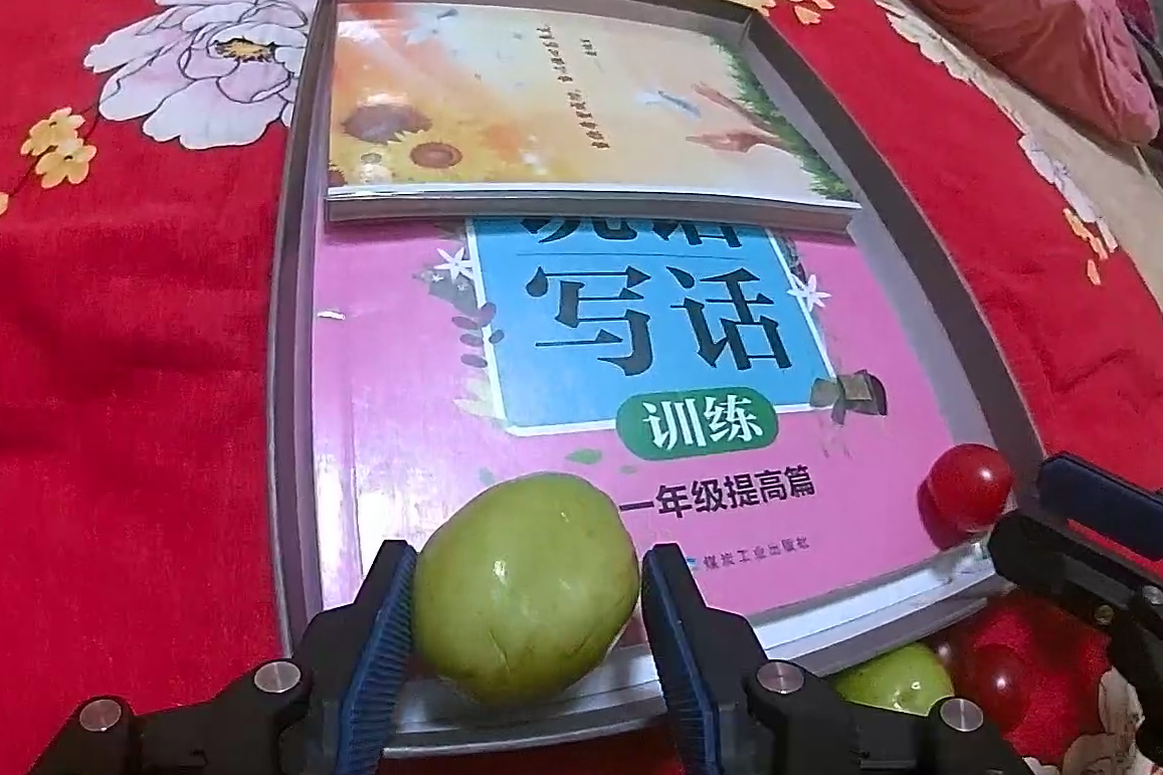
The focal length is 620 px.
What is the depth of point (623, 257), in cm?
19.5
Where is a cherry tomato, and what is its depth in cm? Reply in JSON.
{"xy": [970, 479], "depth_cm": 15.6}
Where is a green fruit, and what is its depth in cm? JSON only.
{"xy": [529, 579], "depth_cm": 10.1}
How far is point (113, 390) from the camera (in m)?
0.143
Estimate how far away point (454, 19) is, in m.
0.240
